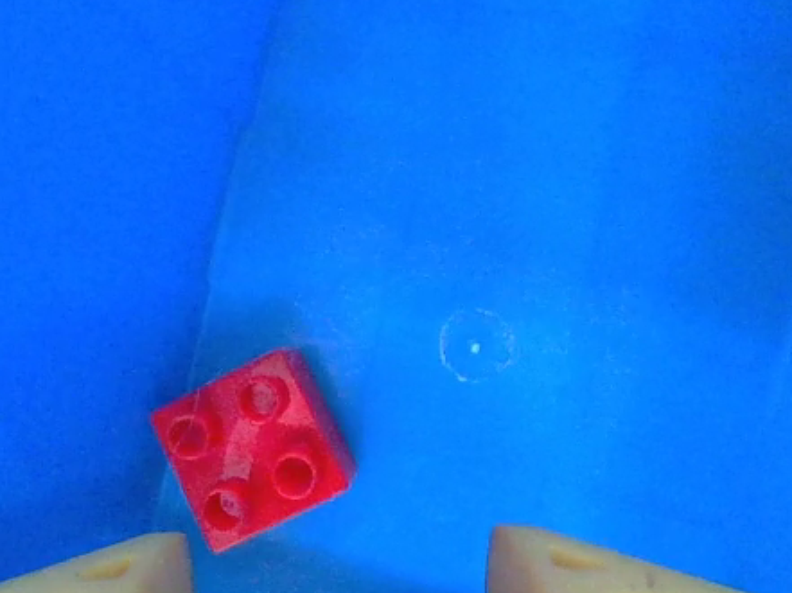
remaining end effector advance to the small red brick at pixel (254, 450) - 0.047 m
the small red brick at pixel (254, 450) side relative to gripper (left/right) - Left
